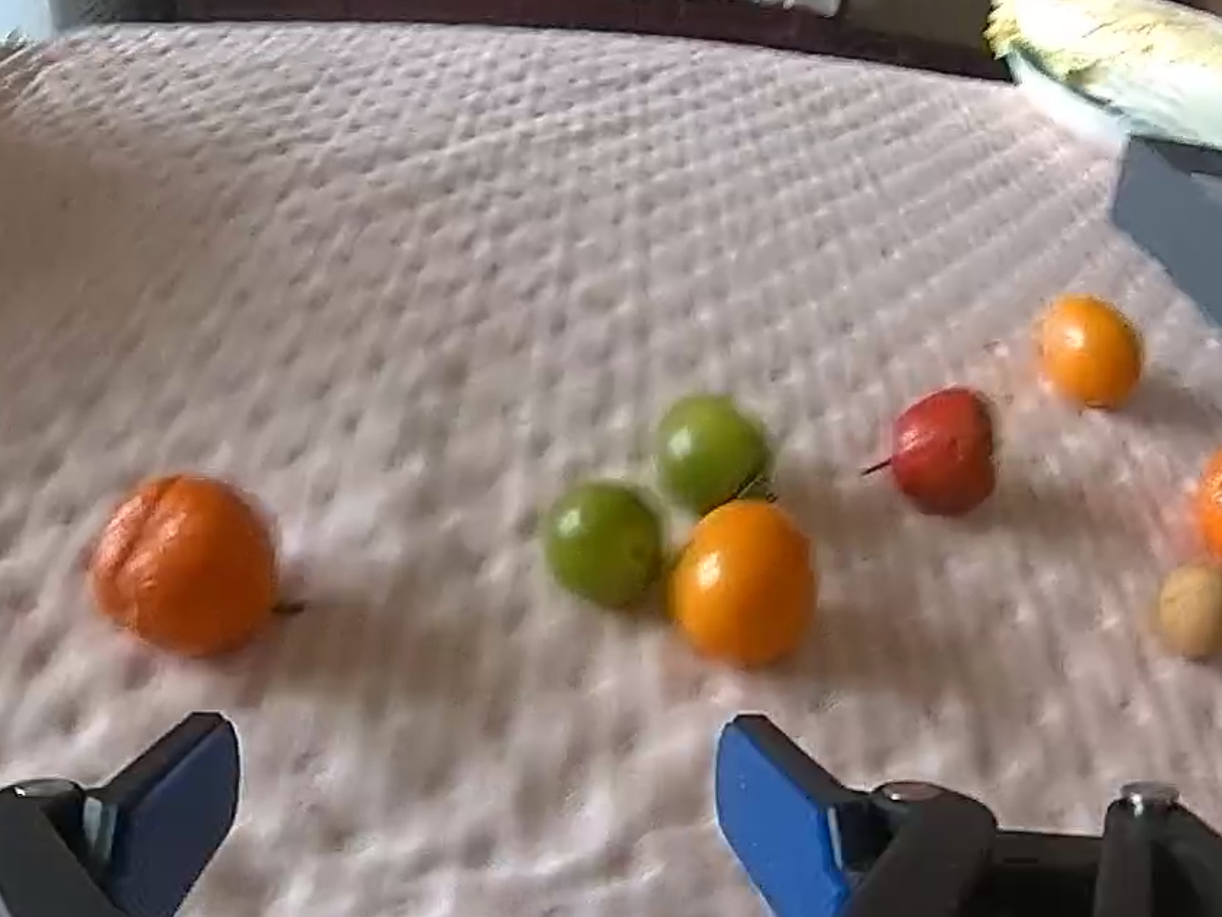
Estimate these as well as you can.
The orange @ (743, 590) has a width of 3.1 cm.
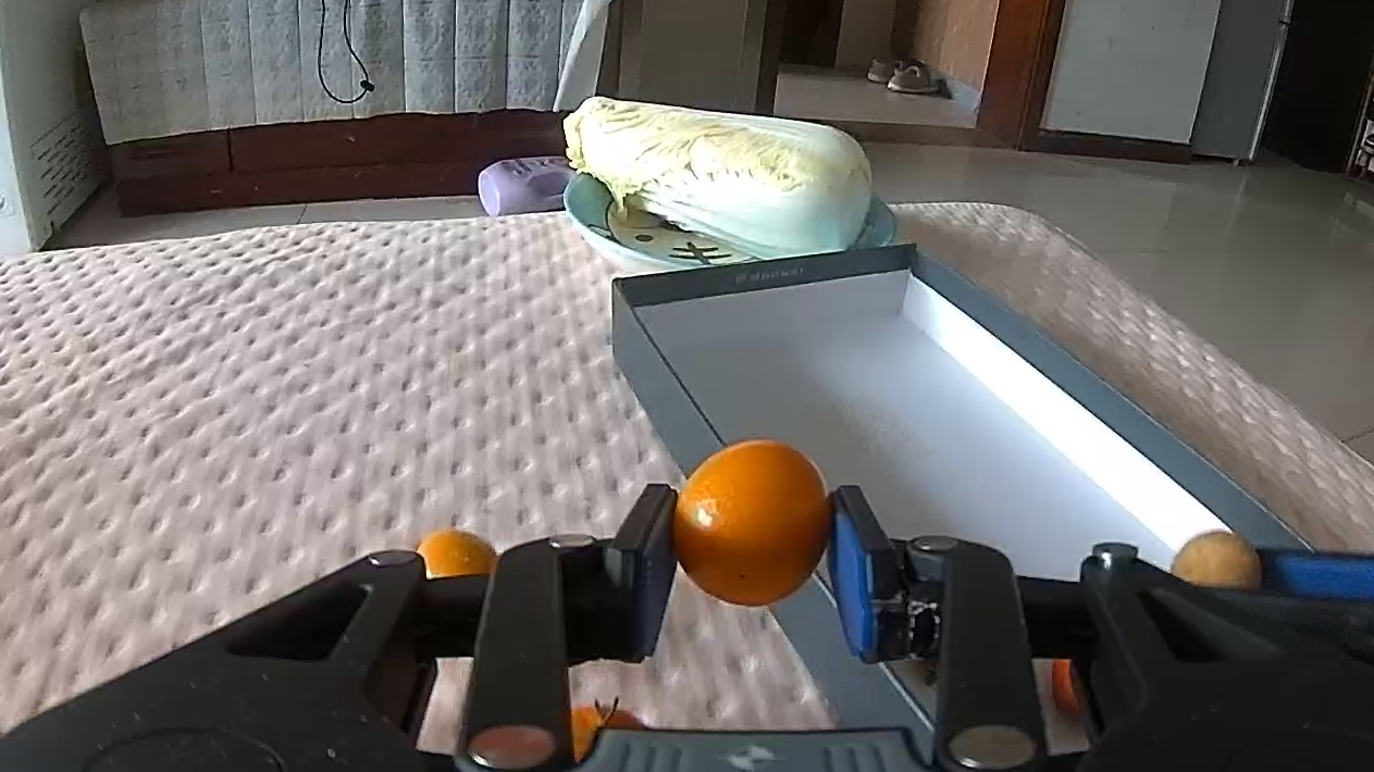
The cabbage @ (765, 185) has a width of 7.5 cm.
